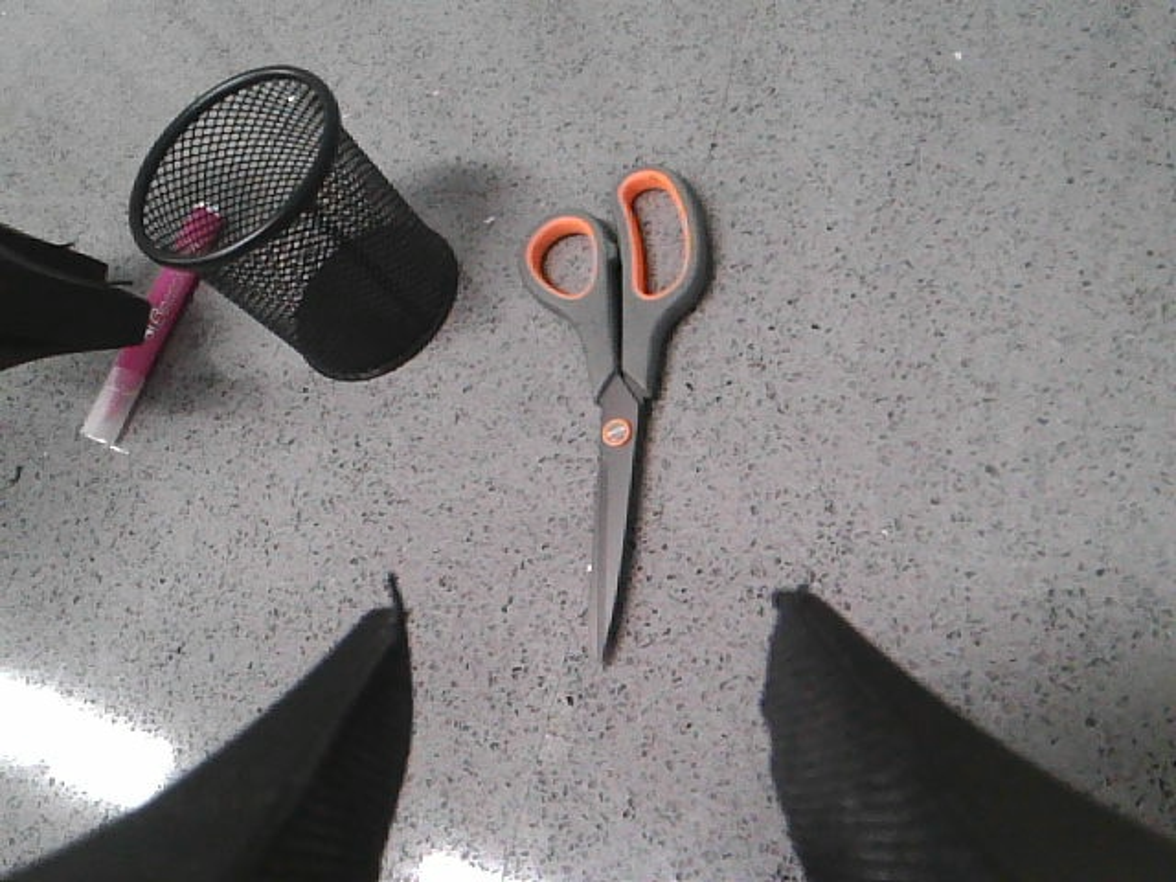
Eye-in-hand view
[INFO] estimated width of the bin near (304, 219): 7.5 centimetres
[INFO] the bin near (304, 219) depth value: 31.2 centimetres
